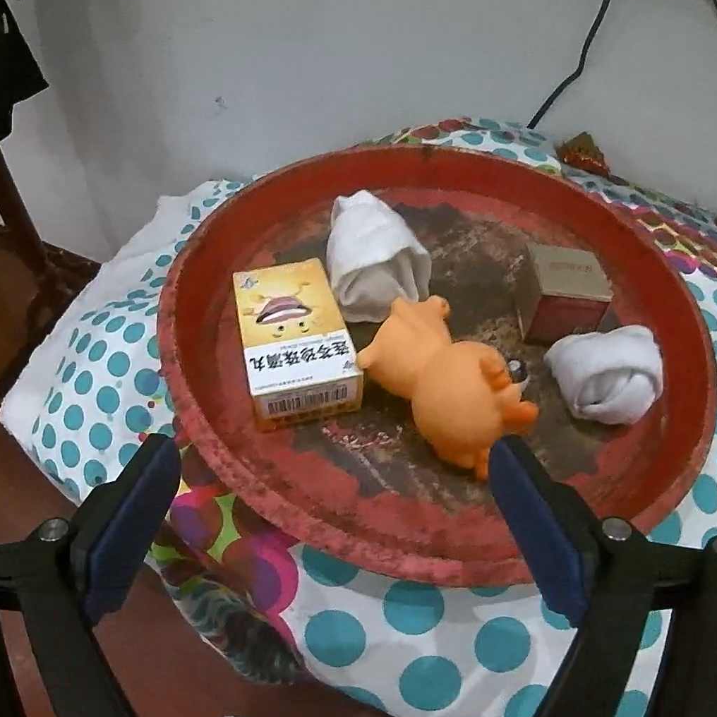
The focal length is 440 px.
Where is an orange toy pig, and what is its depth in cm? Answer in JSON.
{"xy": [442, 372], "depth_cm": 17.2}
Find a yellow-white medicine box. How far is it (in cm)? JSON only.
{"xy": [294, 340], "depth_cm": 20.5}
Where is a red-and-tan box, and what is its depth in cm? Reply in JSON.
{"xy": [569, 287], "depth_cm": 21.0}
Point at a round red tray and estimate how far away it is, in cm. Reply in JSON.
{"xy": [682, 294], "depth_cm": 21.5}
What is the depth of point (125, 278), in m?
0.52
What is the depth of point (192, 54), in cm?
55.1
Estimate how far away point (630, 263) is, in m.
0.27
